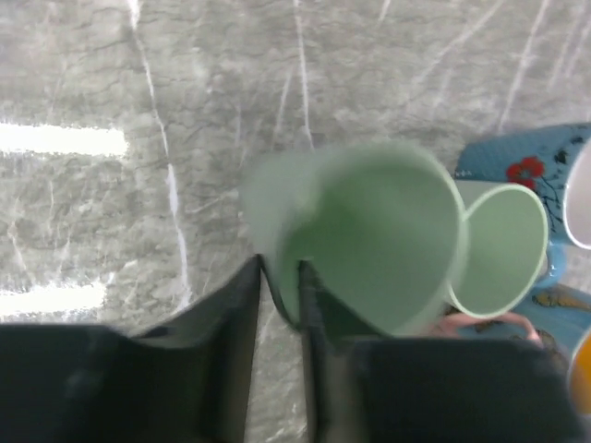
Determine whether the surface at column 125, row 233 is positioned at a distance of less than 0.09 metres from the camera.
no
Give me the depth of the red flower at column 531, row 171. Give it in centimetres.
roughly 24 centimetres
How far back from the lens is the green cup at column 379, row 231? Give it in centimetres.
roughly 19 centimetres
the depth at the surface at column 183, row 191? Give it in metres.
roughly 0.23 metres
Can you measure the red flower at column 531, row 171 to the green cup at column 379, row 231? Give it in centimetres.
roughly 13 centimetres
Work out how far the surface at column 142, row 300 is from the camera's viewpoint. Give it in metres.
roughly 0.24 metres
